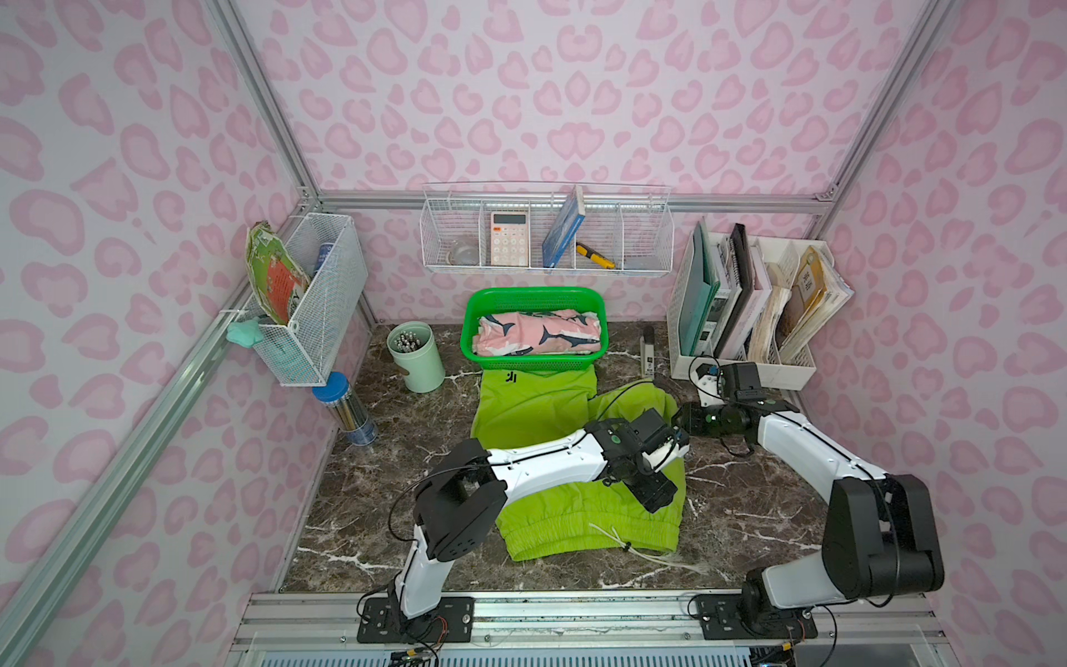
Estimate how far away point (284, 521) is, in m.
0.879
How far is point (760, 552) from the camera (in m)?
0.825
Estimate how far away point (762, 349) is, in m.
1.005
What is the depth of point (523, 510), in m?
0.867
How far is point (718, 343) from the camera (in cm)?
102.0
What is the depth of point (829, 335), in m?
1.027
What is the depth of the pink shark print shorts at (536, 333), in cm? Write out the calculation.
Endpoints: (536, 312), (537, 354)
Physical size ≈ 10.6 cm
Size in the image = sqrt((537 - 536)^2 + (354 - 312)^2) = 42 px
Focal length ≈ 420 px
Depth = focal length * physical size / size in the image = 420 * 10.6 / 42 = 106.0 cm
